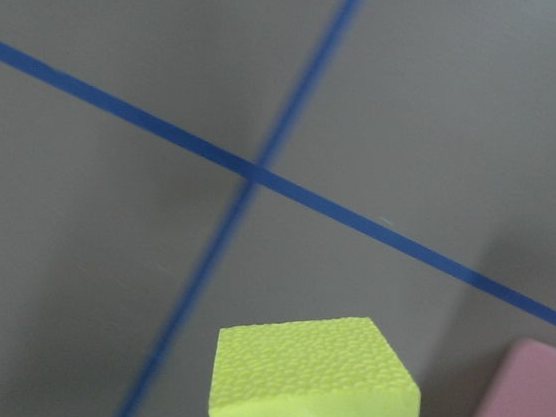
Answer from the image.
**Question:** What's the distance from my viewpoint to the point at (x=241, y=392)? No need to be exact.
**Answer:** 4 inches

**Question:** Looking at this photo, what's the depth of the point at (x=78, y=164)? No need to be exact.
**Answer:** 11 inches

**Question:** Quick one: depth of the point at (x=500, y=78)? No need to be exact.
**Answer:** 12 inches

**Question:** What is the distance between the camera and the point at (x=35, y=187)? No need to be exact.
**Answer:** 11 inches

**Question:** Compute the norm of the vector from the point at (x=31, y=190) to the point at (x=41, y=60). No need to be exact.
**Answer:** 3 inches

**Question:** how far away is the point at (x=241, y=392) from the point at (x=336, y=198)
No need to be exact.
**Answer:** 9 inches

